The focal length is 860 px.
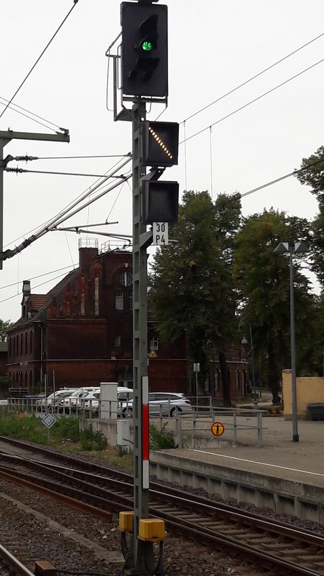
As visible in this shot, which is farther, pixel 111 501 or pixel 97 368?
pixel 97 368

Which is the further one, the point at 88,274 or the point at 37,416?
the point at 88,274

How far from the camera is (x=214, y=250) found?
5754 centimetres

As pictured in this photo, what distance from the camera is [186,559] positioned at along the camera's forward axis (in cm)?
1132

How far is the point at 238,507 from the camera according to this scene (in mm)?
16285

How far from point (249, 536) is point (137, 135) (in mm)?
6409

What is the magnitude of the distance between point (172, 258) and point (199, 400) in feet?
31.5

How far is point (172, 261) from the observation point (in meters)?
57.0

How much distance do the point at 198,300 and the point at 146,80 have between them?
46932mm

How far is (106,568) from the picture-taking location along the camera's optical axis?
10.6 metres

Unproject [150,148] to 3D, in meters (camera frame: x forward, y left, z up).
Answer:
(9.49, 0.13, 1.54)

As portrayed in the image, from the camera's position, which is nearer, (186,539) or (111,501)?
(186,539)

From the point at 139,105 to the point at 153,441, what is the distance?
16.7 meters

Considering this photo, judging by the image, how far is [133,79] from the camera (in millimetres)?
9661

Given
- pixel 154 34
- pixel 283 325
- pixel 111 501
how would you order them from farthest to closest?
pixel 283 325
pixel 111 501
pixel 154 34

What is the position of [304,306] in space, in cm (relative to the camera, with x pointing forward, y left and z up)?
(5270, -867, -114)

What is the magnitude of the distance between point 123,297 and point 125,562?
58.2 metres

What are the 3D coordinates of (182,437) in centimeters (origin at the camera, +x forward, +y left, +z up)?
(2595, -62, -448)

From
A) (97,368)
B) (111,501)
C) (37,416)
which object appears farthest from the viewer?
(97,368)

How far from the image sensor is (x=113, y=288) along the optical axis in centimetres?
6794

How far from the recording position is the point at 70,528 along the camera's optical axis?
1393 cm

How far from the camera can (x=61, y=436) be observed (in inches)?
1332

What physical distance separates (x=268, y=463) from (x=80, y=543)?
7.95 meters
